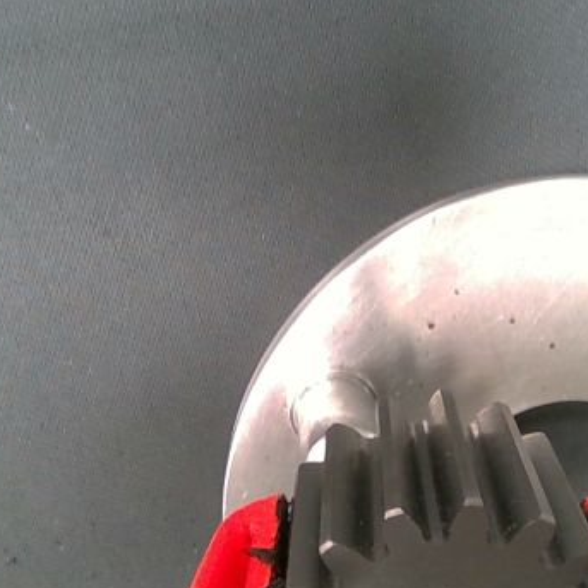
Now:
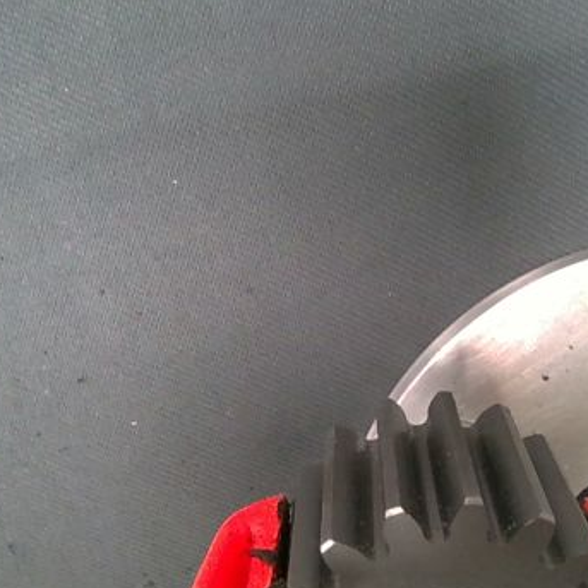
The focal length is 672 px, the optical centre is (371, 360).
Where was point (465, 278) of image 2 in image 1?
[344, 219]
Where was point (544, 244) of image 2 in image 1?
[427, 182]
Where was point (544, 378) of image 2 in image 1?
[429, 325]
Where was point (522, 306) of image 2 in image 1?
[403, 248]
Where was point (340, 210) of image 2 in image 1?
[203, 142]
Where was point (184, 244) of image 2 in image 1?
[26, 180]
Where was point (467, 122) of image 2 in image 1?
[340, 46]
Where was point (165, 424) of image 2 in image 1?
[18, 384]
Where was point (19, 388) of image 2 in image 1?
out of view
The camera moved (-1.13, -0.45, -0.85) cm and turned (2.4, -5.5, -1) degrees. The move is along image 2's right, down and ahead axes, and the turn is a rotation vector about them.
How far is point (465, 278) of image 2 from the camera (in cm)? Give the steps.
Same point in image 1: (344, 219)
Lens distortion: small
With the camera's turn undone = (344, 219) rotated by (-2.4, 5.5, 1) degrees = (411, 248)
Parallax in x = 411 - 465 = -54 px
Pixels from centre = 411 - 371 = 40 px
Depth = (focal length * move right - pixels from centre * move ahead) / parallax = (672 * (-1.13) - 40 * (-0.85)) / (-54) = (-759.36 - (-34)) / (-54) = -725.36 / (-54) = 13.4 cm
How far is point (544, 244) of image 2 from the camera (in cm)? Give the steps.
Same point in image 1: (427, 182)
Lens distortion: small
With the camera's turn undone = (427, 182) rotated by (-2.4, 5.5, 1) degrees = (495, 211)
Parallax in x = 495 - 544 = -49 px
Pixels from centre = 495 - 371 = 124 px
Depth = (focal length * move right - pixels from centre * move ahead) / parallax = (672 * (-1.13) - 124 * (-0.85)) / (-49) = (-759.36 - (-105.4)) / (-49) = -653.96 / (-49) = 13.3 cm
